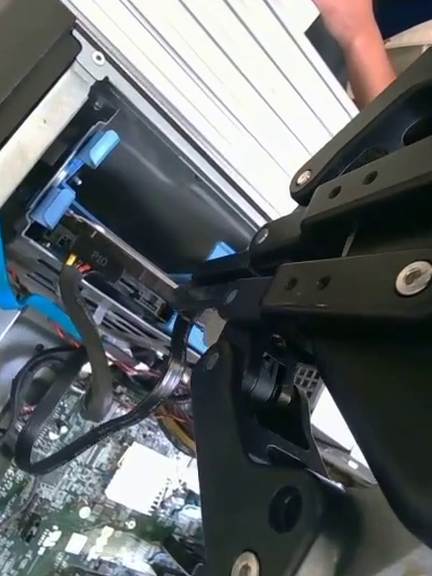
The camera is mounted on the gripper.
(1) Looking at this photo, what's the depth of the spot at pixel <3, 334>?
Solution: roughly 20.9 centimeters
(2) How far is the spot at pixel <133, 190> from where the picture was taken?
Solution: roughly 25.2 centimeters
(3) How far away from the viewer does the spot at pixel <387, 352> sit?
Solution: roughly 7.2 centimeters
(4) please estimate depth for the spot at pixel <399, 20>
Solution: roughly 72.2 centimeters
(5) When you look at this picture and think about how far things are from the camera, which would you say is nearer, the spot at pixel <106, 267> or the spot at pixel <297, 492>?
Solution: the spot at pixel <297, 492>
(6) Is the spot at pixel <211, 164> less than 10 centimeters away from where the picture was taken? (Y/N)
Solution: N
